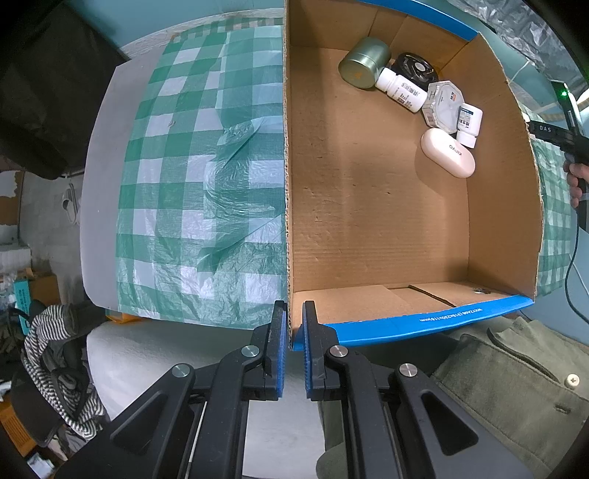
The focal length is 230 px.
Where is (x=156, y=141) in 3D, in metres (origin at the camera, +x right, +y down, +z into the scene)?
(-0.161, -0.126, 0.210)

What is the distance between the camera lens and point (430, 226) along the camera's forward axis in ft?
0.707

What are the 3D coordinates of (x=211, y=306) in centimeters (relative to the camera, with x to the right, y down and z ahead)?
(-8.5, 6.2, 22.2)

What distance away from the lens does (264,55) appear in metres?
0.201

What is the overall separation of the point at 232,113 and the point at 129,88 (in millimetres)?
194

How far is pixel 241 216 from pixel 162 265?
105mm

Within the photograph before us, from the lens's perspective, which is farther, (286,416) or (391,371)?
(286,416)

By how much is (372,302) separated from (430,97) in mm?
231

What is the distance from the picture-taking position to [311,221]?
8.49 inches

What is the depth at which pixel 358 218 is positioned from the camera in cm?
21.5

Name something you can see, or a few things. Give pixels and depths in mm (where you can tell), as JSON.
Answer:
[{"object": "box", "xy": [368, 221], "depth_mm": 216}, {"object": "olive garment", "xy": [515, 398]}]

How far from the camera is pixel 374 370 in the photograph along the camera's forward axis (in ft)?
0.235

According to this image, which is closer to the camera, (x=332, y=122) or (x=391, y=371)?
(x=391, y=371)

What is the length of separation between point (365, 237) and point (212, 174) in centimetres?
16.8

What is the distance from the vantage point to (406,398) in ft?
0.171

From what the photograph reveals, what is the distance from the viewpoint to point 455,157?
0.185 m

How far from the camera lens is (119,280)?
0.220 meters

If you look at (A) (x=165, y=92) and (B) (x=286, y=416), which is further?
(B) (x=286, y=416)
